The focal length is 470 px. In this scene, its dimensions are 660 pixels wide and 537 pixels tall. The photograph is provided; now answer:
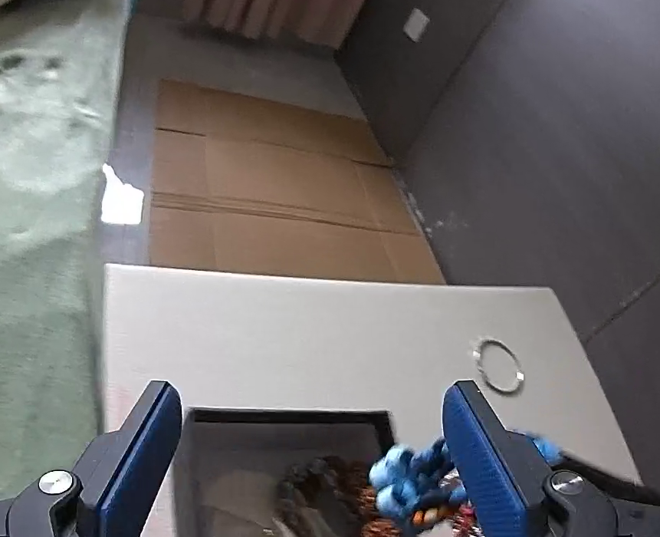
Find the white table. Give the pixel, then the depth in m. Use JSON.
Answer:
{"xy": [305, 321], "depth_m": 0.326}

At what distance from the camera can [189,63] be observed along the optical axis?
1330 mm

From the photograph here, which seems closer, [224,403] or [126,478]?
[126,478]

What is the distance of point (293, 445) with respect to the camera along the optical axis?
0.751ft

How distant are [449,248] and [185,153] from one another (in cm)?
68.2

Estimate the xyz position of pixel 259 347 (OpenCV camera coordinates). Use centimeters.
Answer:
(-4.5, 5.0, 29.7)

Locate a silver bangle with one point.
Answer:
(498, 365)

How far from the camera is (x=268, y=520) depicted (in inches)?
7.76

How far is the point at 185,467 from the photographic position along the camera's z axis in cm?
18.0

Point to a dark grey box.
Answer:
(201, 528)

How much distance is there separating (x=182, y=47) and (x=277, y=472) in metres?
1.500

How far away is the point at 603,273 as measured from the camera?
764 mm

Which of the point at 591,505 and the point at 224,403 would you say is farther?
the point at 224,403

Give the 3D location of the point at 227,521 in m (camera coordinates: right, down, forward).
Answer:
(-0.046, 0.117, 0.193)

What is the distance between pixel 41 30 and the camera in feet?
1.368

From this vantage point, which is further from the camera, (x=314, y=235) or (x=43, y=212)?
(x=314, y=235)

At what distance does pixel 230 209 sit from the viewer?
3.322 feet

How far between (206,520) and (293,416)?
0.065 m

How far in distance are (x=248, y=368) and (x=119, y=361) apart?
0.080 meters

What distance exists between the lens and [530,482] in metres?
0.078
